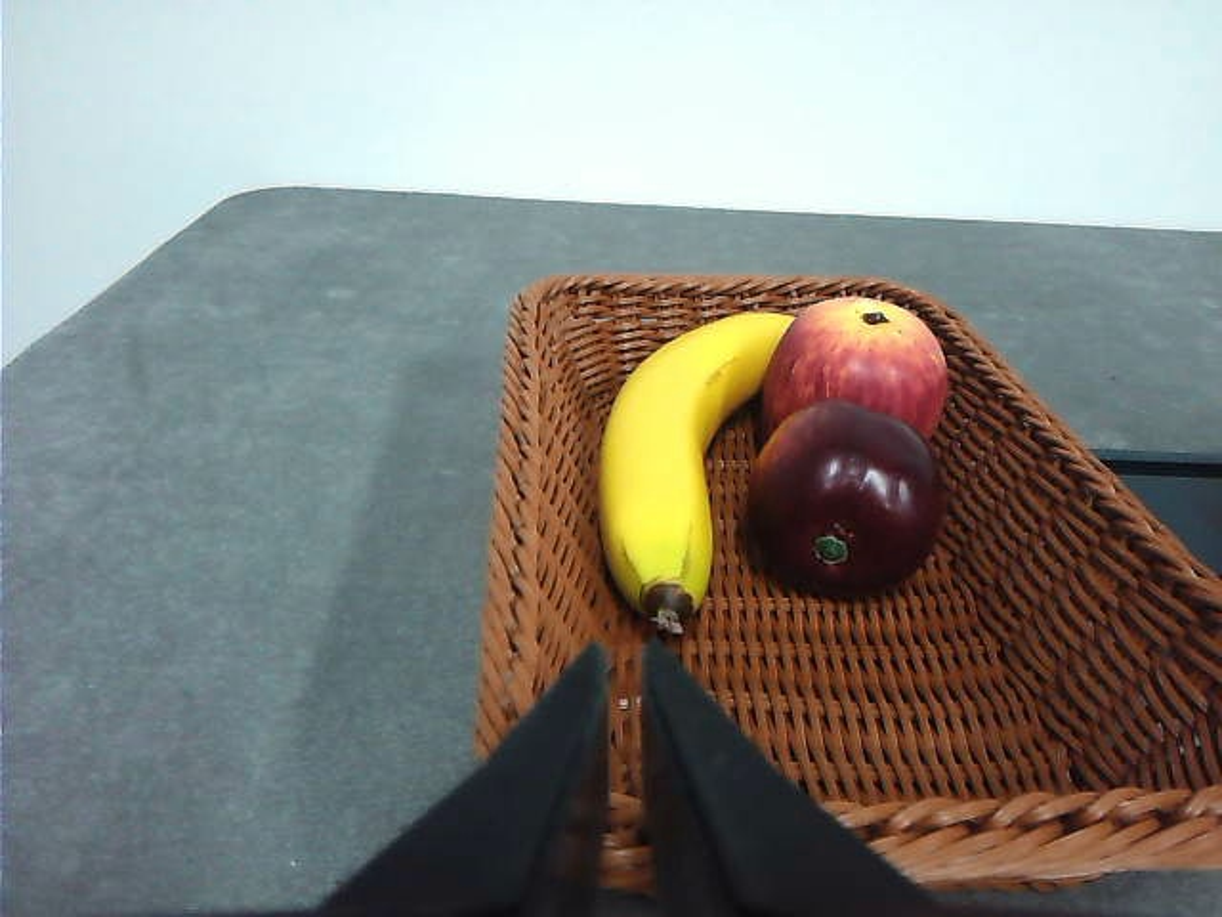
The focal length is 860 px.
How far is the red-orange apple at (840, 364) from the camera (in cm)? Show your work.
Real span ≈ 6.7 cm
Endpoints: (771, 361), (948, 370)
Span in the image = √((948 - 771)² + (370 - 361)²) = 177 px
Distance = focal length × real span / span in the image = 860 × 6.7 / 177 = 32.6 cm
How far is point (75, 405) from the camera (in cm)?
40.1
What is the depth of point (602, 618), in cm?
27.2
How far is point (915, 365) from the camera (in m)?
0.32
